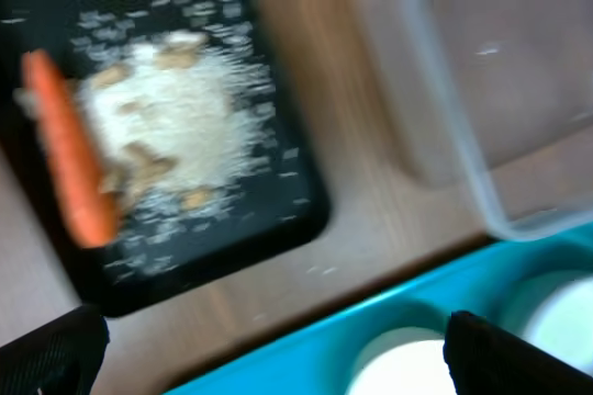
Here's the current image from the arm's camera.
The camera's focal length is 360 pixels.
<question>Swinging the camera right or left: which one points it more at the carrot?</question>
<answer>Left.</answer>
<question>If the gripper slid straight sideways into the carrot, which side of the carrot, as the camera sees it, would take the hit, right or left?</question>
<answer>Right.</answer>
